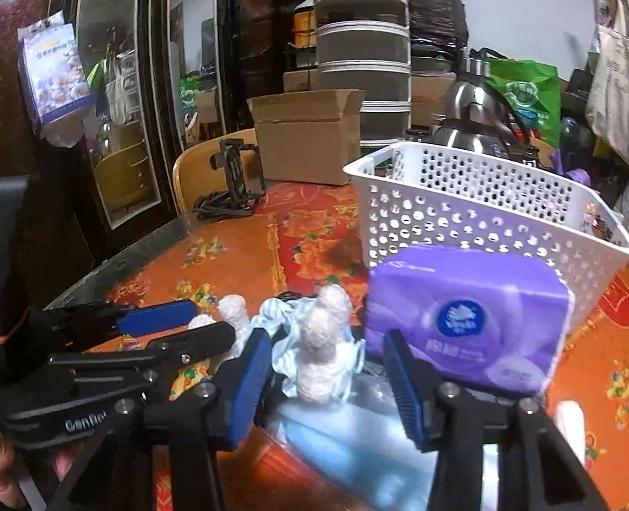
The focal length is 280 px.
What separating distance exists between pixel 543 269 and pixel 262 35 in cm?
130.1

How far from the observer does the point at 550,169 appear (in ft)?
1.61

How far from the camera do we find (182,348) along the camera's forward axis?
126mm

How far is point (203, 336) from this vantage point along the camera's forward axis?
5.54 inches

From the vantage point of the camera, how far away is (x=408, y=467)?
115 millimetres

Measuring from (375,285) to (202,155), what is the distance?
2.001 feet

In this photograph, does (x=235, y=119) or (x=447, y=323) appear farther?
(x=235, y=119)

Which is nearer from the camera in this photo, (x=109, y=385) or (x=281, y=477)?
(x=109, y=385)

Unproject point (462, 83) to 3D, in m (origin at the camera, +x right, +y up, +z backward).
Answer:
(0.264, 0.315, -0.389)

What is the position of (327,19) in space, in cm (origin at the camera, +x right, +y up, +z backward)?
(2.5, 60.8, -53.3)

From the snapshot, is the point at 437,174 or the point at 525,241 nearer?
the point at 525,241

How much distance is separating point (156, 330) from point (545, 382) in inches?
9.64

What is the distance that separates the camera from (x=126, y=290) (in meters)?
0.33

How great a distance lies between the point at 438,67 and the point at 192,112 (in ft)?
4.94

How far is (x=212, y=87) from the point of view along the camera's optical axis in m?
1.36

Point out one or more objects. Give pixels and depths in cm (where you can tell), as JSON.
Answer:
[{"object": "tissue pack", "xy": [462, 313], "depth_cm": 13.2}, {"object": "white roll", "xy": [570, 428]}]

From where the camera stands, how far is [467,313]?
5.13 inches

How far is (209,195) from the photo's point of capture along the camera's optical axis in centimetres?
51.4
